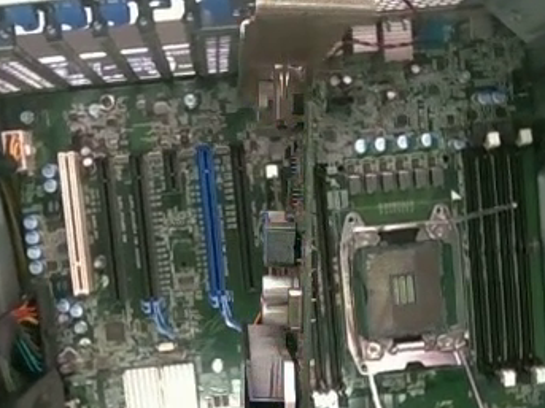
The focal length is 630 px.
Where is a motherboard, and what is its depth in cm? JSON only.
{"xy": [367, 227], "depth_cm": 38.9}
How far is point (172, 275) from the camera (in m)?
0.388
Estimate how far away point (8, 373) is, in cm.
31.9
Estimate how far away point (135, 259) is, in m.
0.387
